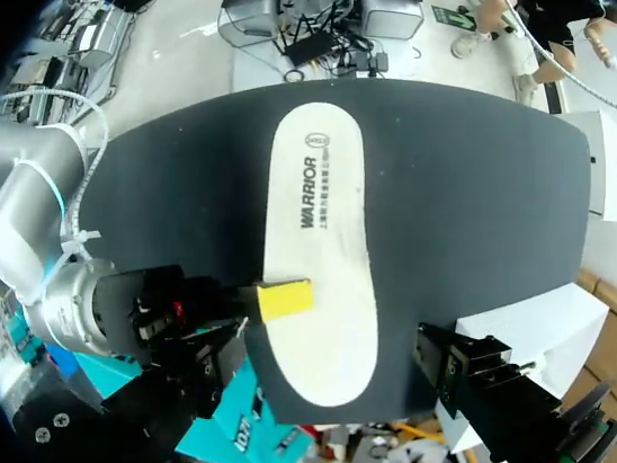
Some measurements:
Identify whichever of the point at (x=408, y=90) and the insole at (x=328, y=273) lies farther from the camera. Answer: The point at (x=408, y=90)
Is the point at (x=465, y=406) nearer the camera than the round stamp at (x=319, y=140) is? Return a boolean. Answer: True
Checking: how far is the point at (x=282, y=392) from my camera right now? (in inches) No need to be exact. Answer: Approx. 16in
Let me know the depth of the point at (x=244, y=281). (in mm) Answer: Approx. 346mm
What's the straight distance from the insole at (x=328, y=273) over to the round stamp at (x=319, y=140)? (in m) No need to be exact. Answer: Approx. 0.10m
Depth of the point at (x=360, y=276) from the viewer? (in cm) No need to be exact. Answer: Approx. 16cm
